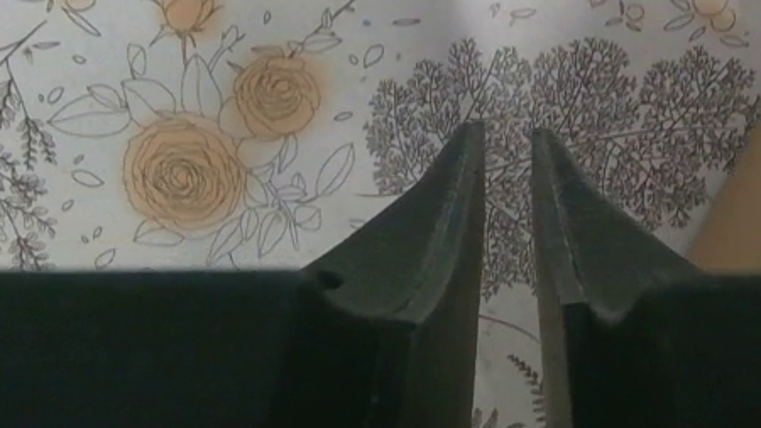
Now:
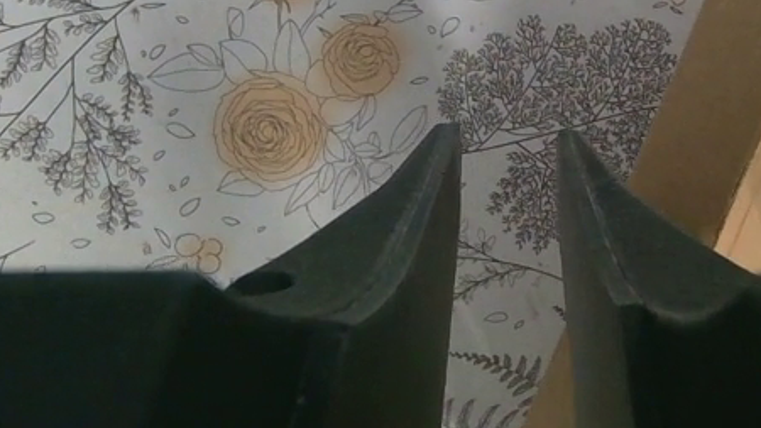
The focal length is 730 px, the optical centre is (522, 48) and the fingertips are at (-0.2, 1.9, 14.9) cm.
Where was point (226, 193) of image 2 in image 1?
[143, 243]
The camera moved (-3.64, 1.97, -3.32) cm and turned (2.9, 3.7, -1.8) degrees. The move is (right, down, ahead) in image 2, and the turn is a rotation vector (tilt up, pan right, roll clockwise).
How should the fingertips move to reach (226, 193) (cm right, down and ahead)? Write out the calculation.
In image 1: (143, 243)
Lens distortion: small
Corrected for the turn = (143, 243) rotated by (-2.9, -3.7, 1.8) degrees = (68, 278)
Shift in x = 68 - 226 = -158 px
Pixels from centre = 68 - 522 = -454 px
Depth = (focal length * move right - pixels from centre * move ahead) / shift = (730 * (-3.64) - (-454) * (-3.32)) / (-158) = (-2657.2 - 1507.28) / (-158) = -4164.48 / (-158) = 26.4 cm
Right of the camera = (x - centre x) * depth / focal length = (226 - 522) * 26.4 / 730 = -10.7 cm
Down from the camera = (y - centre y) * depth / focal length = (193 - 48) * 26.4 / 730 = 5.2 cm
Offset = (right, down, depth) - fingertips = (-10.7, 5.2, 26.4) - (-0.2, 1.9, 14.9) = (-10.5, 3.3, 11.5) cm
Between the fingers? no
